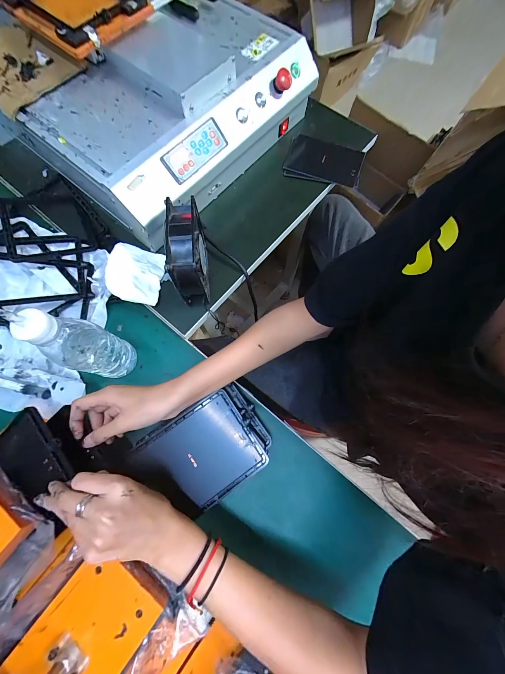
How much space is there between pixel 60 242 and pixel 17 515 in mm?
396

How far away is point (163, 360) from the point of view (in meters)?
0.419

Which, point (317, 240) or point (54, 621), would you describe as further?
point (317, 240)

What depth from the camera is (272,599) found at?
25.0 cm

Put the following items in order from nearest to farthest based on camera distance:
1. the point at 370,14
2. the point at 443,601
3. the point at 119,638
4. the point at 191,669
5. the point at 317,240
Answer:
the point at 443,601 → the point at 119,638 → the point at 191,669 → the point at 317,240 → the point at 370,14

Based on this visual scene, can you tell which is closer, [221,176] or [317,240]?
[221,176]

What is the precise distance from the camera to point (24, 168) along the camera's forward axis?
529mm

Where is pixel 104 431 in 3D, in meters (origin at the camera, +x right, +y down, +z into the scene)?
(-0.178, 0.114, 0.301)

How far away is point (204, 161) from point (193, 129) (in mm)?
46

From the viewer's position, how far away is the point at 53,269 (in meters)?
0.420

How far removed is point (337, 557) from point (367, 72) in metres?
2.279

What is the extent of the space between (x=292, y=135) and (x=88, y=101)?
0.370 meters

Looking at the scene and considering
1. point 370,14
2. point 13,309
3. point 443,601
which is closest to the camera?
point 443,601

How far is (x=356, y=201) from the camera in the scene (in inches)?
28.20

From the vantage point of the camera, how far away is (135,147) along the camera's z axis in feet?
1.215

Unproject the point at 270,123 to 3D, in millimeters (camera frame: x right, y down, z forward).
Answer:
(31, -380, 445)

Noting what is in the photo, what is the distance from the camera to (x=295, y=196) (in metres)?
0.503

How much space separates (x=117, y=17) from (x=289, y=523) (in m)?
0.783

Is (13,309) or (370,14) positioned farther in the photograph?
(370,14)

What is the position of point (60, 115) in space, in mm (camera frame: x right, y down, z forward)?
(-301, -345, 391)

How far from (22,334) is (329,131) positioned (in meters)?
0.662

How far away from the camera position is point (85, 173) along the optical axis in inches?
14.65

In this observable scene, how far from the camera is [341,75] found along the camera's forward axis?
4.305 ft
